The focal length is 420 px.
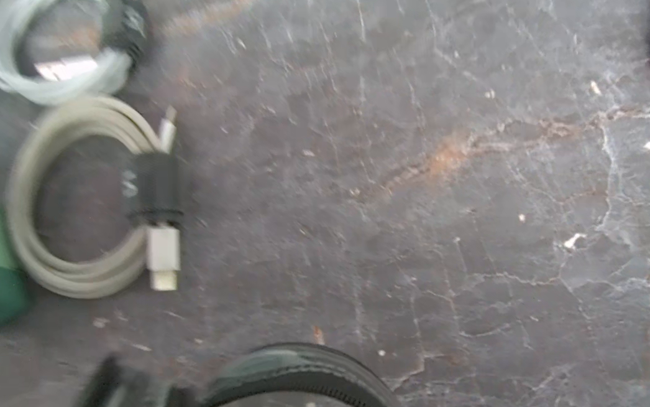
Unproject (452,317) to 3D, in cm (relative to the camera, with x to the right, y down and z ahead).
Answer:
(4.8, 4.0, 15.1)

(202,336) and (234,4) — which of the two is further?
(234,4)

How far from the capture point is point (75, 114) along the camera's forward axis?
6.70 inches

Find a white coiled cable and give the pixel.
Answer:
[63, 40]

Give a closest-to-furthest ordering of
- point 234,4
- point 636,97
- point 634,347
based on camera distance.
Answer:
point 634,347
point 636,97
point 234,4

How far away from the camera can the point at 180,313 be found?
159mm

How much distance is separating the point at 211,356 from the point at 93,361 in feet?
0.153

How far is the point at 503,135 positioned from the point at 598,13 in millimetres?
65

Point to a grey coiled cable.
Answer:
(96, 202)

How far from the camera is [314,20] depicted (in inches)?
7.52

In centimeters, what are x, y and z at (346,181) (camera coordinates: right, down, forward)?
(0.9, -0.7, 16.9)

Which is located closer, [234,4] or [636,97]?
[636,97]

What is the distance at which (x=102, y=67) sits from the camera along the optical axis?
17.6cm

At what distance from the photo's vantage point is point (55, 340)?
0.522 ft

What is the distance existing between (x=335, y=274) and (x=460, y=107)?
0.265 ft

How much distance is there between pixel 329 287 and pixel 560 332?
0.086 meters

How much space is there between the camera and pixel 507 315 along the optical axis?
15.0 centimetres

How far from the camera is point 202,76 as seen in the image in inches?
7.36

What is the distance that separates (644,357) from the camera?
14.3cm
